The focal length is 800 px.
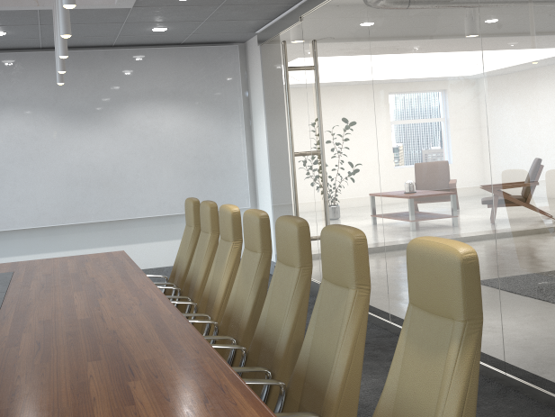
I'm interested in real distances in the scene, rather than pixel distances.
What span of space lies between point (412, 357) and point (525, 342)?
2.76 metres

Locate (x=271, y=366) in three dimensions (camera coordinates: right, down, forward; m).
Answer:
(-0.03, 0.81, 4.16)

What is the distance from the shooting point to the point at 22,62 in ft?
36.6

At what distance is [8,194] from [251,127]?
3658 mm

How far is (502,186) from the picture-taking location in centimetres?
548

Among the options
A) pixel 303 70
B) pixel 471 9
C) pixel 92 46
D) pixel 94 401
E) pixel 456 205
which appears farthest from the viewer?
pixel 92 46

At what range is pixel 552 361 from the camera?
5125 mm

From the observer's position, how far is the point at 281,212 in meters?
10.9

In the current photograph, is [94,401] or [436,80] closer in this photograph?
[94,401]

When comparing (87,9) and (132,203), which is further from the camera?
(132,203)

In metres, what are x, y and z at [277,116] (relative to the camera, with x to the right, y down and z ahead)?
(0.00, -1.24, 10.69)

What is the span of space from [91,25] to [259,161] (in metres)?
3.36

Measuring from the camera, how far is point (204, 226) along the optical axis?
6655 millimetres

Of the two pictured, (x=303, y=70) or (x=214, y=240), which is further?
(x=303, y=70)

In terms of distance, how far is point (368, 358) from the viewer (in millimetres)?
6732

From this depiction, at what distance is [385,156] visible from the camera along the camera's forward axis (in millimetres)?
7351

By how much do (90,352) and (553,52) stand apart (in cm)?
317

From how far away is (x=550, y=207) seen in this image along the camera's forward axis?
196 inches

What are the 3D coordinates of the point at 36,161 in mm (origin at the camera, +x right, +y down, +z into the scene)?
(-3387, -662, 11264)

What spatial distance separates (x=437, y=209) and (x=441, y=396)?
390 centimetres

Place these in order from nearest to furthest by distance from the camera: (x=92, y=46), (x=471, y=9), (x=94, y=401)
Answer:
(x=94, y=401)
(x=471, y=9)
(x=92, y=46)

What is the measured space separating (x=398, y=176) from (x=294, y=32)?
3.25 metres

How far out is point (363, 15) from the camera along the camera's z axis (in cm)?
752
